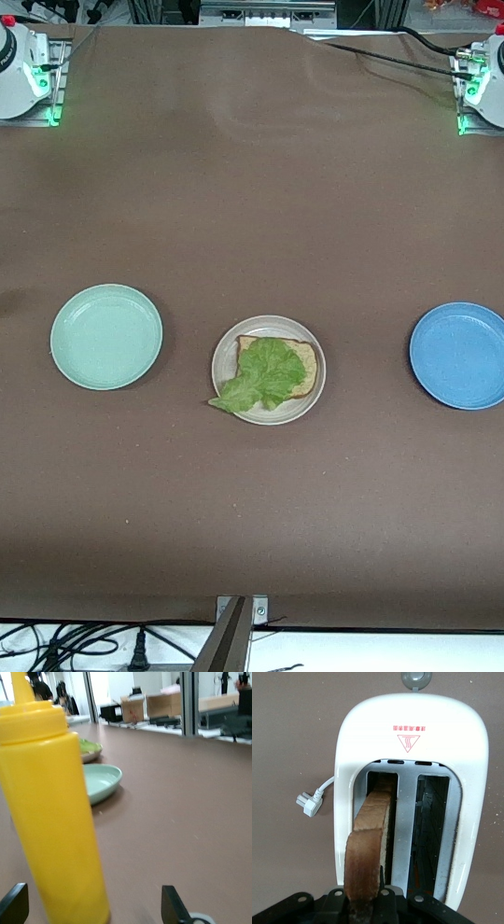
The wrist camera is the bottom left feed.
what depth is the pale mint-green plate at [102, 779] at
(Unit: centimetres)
approx. 45.5 centimetres
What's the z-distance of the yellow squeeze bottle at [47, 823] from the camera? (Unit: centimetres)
approx. 11.4 centimetres
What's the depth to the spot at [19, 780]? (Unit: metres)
approx. 0.104 metres
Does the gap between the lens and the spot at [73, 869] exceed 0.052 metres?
yes
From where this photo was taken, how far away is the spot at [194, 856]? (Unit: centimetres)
approx. 22.7 centimetres
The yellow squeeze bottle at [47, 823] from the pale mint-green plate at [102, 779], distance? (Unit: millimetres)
approx. 344 millimetres
